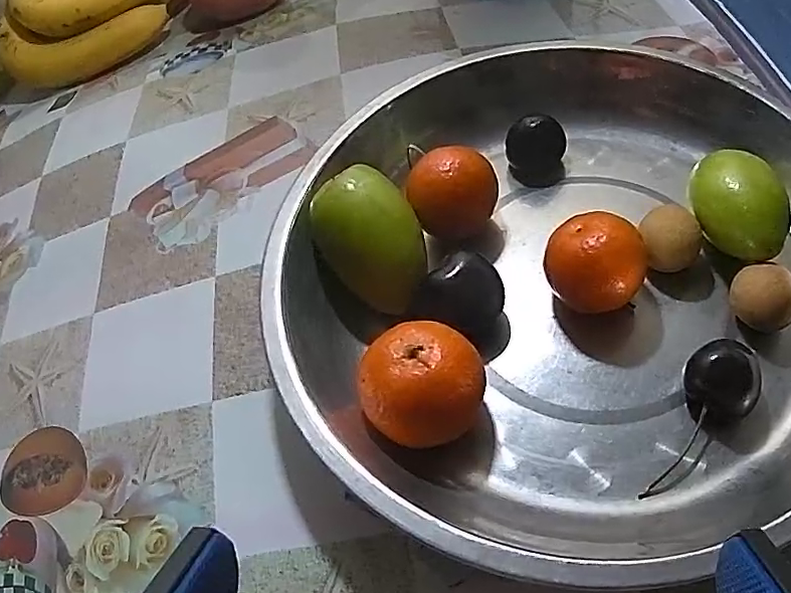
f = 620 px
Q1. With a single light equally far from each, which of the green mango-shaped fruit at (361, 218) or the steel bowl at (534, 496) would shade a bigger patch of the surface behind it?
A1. the steel bowl

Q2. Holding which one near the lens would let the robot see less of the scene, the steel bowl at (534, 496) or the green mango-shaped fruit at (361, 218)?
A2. the steel bowl

